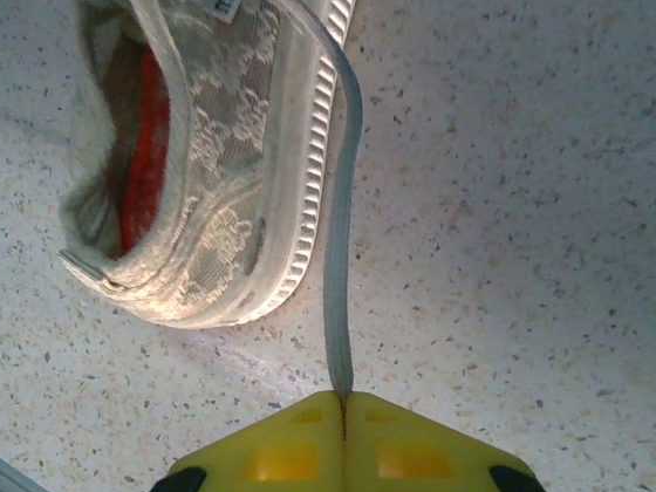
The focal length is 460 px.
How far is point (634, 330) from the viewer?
15.1 centimetres

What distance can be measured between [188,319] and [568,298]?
0.130 m

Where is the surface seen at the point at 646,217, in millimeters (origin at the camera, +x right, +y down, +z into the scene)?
(107, -10, 150)

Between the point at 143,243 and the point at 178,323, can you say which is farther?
the point at 178,323

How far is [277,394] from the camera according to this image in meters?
0.192

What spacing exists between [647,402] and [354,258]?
0.112 metres

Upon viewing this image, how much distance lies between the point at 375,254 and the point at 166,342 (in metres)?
0.104

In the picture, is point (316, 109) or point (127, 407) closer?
point (316, 109)

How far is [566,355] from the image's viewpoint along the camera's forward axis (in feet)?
0.517

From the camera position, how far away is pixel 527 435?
16.2 cm

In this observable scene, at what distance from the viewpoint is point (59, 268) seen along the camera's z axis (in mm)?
228

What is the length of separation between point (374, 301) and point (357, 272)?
13mm

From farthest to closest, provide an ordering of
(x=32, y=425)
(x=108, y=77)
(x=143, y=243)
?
(x=32, y=425)
(x=108, y=77)
(x=143, y=243)

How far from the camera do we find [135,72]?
14.3 cm

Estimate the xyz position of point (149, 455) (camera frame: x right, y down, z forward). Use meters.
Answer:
(-0.082, 0.097, 0.212)

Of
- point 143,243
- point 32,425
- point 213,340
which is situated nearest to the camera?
point 143,243

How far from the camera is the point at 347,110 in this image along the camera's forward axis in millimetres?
179

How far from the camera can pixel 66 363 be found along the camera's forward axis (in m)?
0.227

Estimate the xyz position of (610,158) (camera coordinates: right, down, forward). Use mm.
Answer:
(97, -30, 153)

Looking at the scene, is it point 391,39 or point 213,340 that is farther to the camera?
point 213,340

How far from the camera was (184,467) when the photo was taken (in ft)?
0.212

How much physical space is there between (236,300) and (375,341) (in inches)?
2.32

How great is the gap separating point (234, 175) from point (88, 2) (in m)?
0.060
